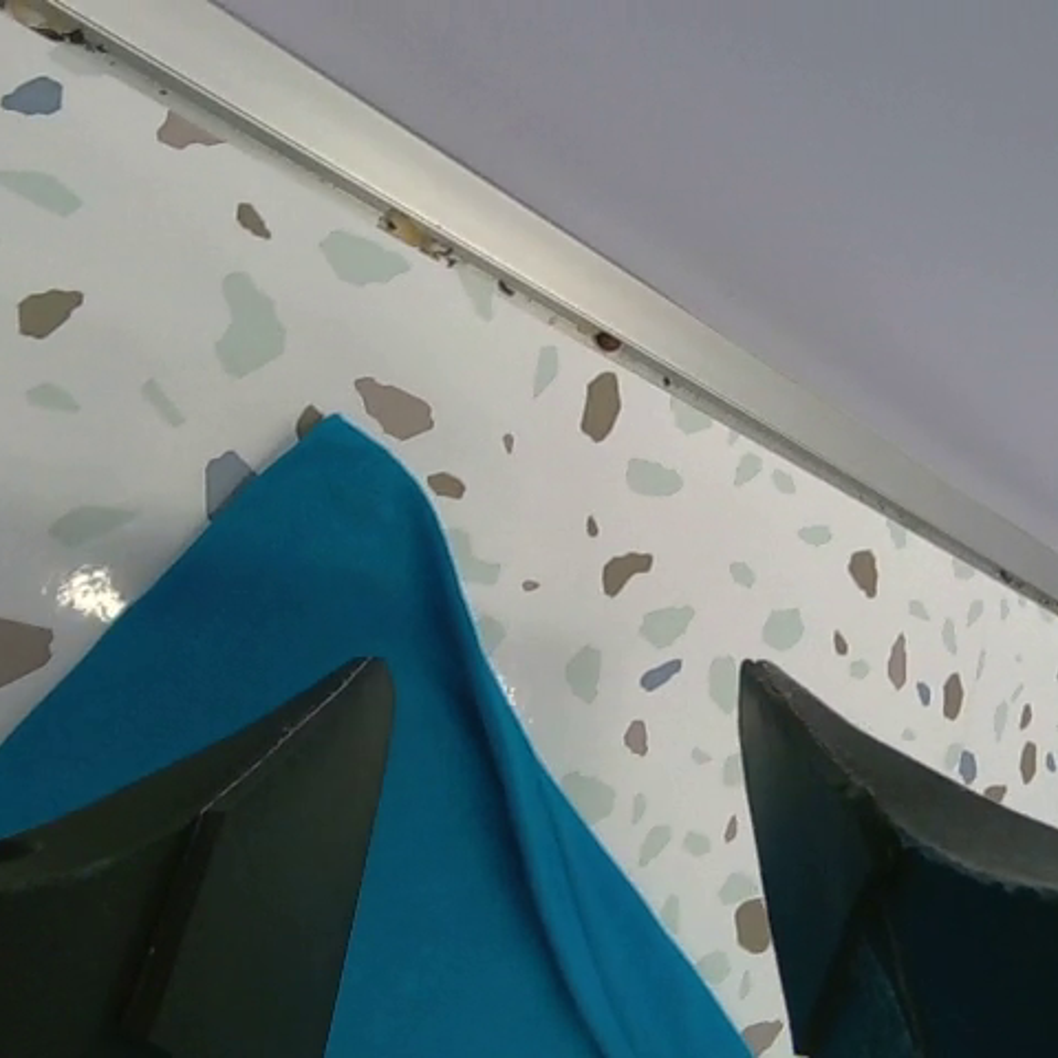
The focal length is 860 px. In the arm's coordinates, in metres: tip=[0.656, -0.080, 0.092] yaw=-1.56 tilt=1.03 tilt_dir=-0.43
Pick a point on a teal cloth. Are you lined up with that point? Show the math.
Teal cloth: pixel (503, 937)
Going straight down, the gripper lands at: (398, 648)
Error right in the picture ≈ 0.029 m
Error up in the picture ≈ -0.076 m
Picture right, in the arm's axes = (cos(yaw), sin(yaw)) = (cos(-1.56), sin(-1.56)) = (0.011, -1.000)
Picture up, in the arm's axes = (-sin(yaw), cos(yaw)) = (1.000, 0.011)
Move = error right × picture right + error up × picture up = 0.029 × (0.011, -1.000) + (-0.076) × (1.000, 0.011) = (-0.076, -0.030) m
New position = tip + move = (0.656, -0.080) + (-0.076, -0.030) = (0.580, -0.110) m
Length of the move = √((-0.076)² + (-0.030)²) = 0.082 m
Lined up (within 0.02 m)? 0.082 ≥ 0.02, so no
